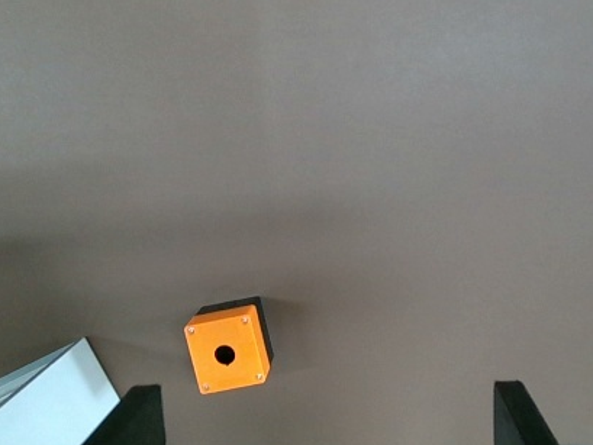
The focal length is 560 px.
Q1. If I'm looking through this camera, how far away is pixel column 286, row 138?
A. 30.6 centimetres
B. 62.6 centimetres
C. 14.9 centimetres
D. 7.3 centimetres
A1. B

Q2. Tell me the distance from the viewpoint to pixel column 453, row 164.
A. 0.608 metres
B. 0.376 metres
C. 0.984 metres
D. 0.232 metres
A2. A

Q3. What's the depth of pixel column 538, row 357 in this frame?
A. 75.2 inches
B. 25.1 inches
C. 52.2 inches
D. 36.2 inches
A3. B

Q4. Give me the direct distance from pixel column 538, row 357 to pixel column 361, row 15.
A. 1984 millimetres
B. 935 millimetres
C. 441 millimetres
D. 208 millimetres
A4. C

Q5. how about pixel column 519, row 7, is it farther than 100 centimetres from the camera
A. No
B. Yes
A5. A

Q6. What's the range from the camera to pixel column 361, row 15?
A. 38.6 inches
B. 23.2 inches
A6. B

